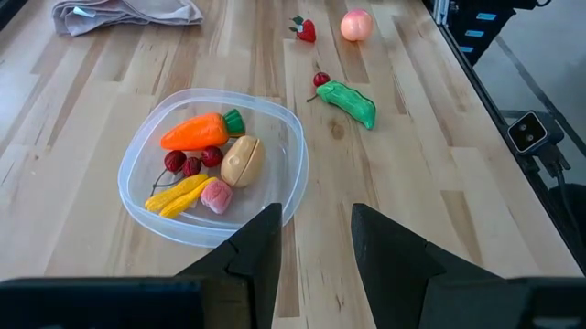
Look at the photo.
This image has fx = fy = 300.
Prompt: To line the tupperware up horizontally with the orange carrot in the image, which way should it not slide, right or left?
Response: right

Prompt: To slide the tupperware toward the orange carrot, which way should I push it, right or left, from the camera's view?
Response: left

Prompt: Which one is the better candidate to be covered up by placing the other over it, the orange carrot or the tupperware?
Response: the orange carrot

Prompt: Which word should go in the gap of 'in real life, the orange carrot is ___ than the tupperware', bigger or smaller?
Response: smaller

